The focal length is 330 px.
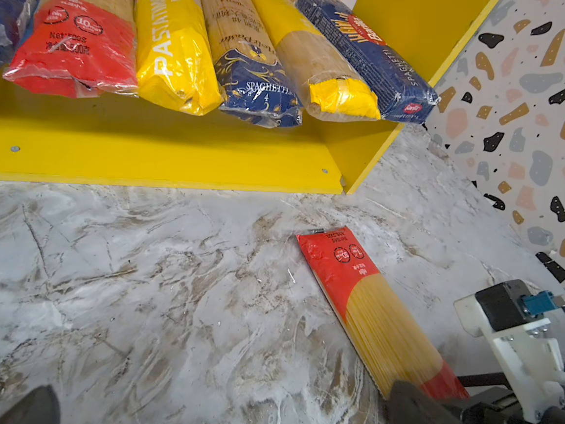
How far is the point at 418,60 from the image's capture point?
1.437 ft

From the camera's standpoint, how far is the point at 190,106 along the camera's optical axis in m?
0.274

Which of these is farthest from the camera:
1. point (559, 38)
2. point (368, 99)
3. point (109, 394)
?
point (559, 38)

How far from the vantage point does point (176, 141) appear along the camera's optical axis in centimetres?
44.7

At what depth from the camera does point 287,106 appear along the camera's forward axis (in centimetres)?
30.6

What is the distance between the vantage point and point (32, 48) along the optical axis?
0.205 m

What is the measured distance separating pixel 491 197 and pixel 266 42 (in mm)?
633

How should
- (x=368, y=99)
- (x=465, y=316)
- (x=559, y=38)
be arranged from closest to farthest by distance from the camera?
(x=465, y=316) → (x=368, y=99) → (x=559, y=38)

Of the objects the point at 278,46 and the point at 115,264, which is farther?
the point at 278,46

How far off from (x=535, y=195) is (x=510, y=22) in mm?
324

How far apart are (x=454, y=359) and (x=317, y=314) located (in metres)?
0.175

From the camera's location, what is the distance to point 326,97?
1.109 ft

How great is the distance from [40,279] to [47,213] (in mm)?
75

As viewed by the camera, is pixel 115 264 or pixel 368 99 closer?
pixel 115 264

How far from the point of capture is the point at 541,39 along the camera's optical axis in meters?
0.713

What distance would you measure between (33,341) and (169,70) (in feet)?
0.782

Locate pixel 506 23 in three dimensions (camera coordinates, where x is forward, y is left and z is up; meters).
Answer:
(0.759, -0.435, 0.353)

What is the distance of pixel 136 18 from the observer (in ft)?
1.000

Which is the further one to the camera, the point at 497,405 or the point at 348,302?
the point at 348,302

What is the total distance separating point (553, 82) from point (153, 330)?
794 millimetres

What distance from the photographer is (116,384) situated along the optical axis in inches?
9.93

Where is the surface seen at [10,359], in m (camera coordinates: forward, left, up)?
(0.228, 0.219, -0.110)

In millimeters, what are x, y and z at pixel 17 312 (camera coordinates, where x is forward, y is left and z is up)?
(250, 230, -82)
